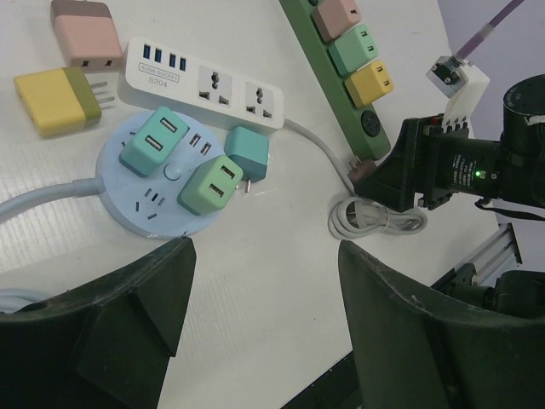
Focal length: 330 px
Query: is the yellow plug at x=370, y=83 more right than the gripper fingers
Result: yes
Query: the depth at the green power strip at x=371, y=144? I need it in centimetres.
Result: 43 cm
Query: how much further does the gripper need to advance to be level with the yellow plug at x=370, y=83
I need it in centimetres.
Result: 28 cm
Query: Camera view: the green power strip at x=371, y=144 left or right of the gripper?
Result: right
